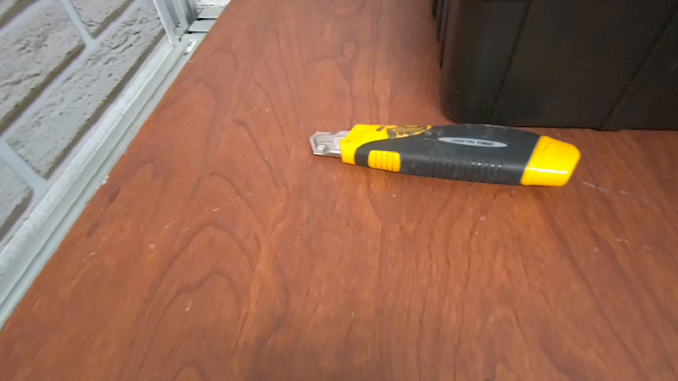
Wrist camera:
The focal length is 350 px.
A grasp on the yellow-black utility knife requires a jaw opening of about 1.3 inches.
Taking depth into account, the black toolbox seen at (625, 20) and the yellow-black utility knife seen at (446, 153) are 4.0 inches apart.
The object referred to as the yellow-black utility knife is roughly 5.3 inches long.
